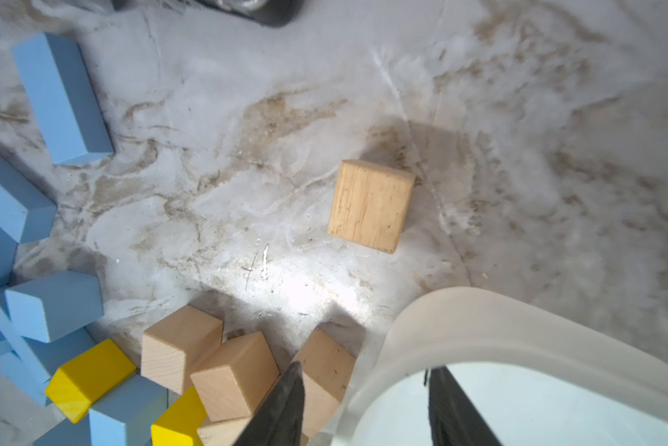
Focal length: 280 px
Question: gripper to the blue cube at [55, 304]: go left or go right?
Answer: left

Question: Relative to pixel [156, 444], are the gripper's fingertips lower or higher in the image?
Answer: higher

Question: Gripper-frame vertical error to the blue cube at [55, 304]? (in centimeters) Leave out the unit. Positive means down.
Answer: 3.2

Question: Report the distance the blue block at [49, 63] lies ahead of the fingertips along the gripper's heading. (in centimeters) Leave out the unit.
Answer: 10.2

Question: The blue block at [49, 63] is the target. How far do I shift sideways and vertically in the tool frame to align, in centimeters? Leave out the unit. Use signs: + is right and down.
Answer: -17.1, -9.2

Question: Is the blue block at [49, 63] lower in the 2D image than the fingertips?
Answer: no

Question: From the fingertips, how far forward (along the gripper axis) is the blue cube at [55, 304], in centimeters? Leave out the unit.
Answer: 6.6

